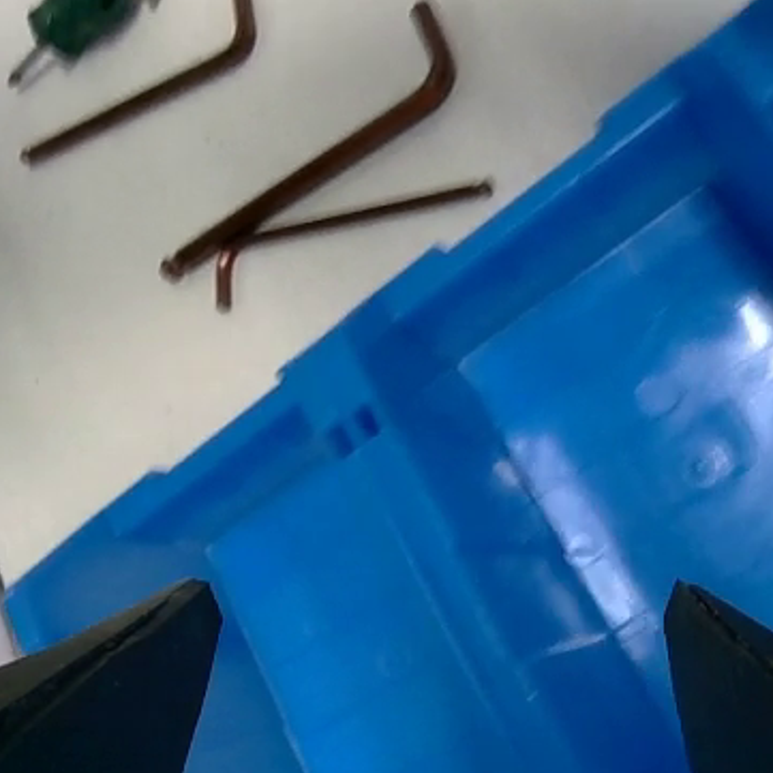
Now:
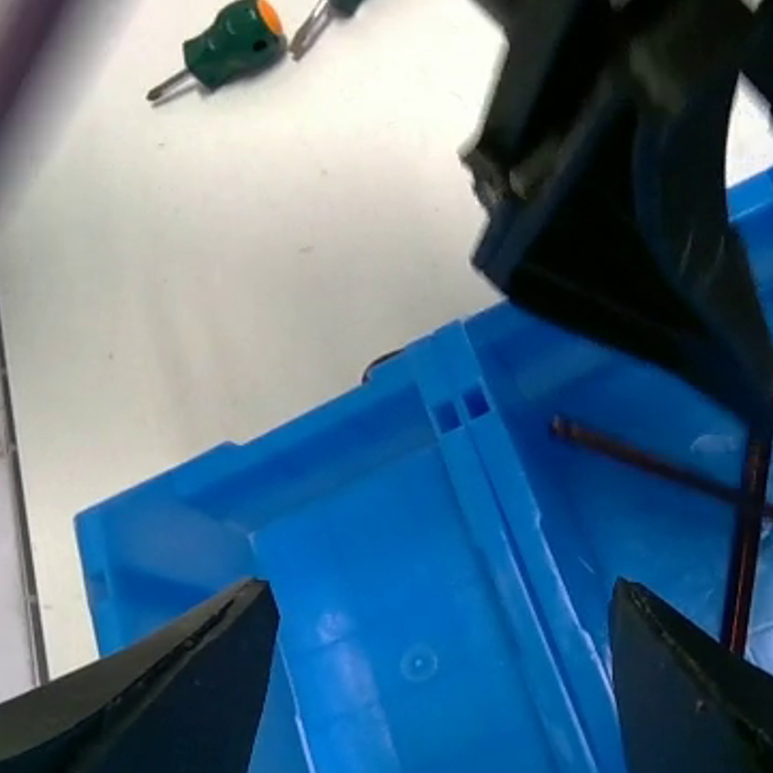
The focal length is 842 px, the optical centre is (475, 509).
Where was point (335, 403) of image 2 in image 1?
[250, 414]
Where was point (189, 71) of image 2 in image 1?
[43, 45]
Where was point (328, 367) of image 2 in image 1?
[251, 358]
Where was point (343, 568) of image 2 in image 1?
[303, 572]
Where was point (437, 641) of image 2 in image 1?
[408, 635]
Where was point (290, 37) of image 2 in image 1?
out of view
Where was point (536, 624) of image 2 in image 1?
[463, 661]
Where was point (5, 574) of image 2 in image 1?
out of view
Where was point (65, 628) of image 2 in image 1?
hidden
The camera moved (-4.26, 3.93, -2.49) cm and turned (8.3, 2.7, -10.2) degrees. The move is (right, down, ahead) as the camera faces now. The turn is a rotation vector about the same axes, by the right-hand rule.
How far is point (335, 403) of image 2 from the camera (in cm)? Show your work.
In image 1: (250, 414)
Lens distortion: small
With the camera's turn undone = (250, 414) rotated by (-8.3, -2.7, 10.2) degrees = (219, 493)
Parallax in x = 219 - 335 = -116 px
Pixels from centre = 219 - 475 = -256 px
Depth = (focal length * move right - pixels from centre * move ahead) / parallax = (842 * (-4.26) - (-256) * (-2.49)) / (-116) = (-3586.92 - 637.44) / (-116) = -4224.36 / (-116) = 36.4 cm
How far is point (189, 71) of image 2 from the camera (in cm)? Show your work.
In image 1: (43, 45)
Lens distortion: small
With the camera's turn undone = (43, 45) rotated by (-8.3, -2.7, 10.2) degrees = (100, 117)
Parallax in x = 100 - 189 = -89 px
Pixels from centre = 100 - 475 = -375 px
Depth = (focal length * move right - pixels from centre * move ahead) / parallax = (842 * (-4.26) - (-375) * (-2.49)) / (-89) = (-3586.92 - 933.75) / (-89) = -4520.67 / (-89) = 50.8 cm
